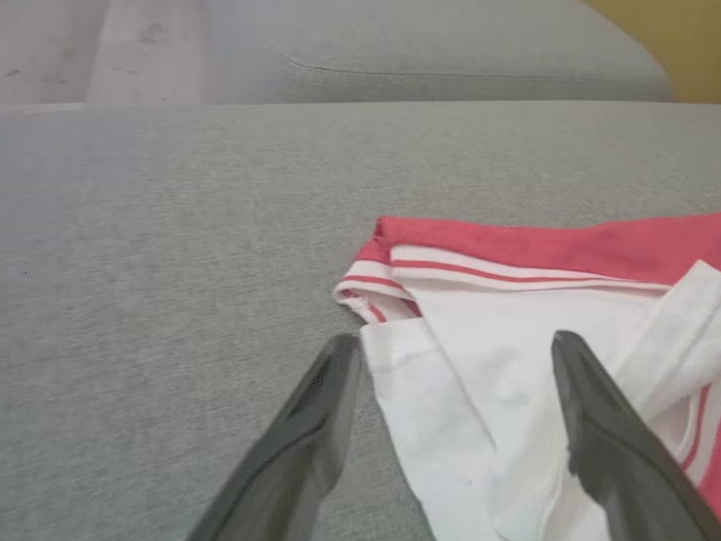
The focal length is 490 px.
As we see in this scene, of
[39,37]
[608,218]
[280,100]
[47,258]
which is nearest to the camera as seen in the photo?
[47,258]

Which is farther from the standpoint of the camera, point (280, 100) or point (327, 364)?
point (280, 100)

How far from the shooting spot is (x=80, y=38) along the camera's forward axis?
50.94 inches

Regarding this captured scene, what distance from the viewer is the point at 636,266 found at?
20.6 cm

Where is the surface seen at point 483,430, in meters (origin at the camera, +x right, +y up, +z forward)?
(0.040, -0.053, 0.154)

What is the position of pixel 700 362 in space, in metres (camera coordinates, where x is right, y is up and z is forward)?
(0.118, -0.032, 0.152)

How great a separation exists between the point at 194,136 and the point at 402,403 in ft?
0.692

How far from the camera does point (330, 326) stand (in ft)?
0.638

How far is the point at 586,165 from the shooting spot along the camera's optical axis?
30.3 centimetres

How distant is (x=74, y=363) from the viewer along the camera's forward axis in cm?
18.1

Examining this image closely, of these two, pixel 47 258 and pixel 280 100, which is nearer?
pixel 47 258

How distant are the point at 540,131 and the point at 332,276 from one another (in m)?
0.213

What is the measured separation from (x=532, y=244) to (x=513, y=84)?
404 millimetres

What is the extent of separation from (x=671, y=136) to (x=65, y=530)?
0.430m

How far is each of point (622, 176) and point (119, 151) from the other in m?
0.292

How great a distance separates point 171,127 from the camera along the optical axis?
1.011ft

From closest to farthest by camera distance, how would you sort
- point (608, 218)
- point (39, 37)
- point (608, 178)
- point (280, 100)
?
point (608, 218)
point (608, 178)
point (280, 100)
point (39, 37)

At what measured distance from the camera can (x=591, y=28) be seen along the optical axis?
647 mm

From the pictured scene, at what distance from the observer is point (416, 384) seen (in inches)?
6.58

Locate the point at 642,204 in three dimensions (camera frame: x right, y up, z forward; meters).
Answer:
(0.167, 0.041, 0.271)

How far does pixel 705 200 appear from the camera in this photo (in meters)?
0.283

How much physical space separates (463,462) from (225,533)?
0.101 meters

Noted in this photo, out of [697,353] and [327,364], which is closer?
[327,364]
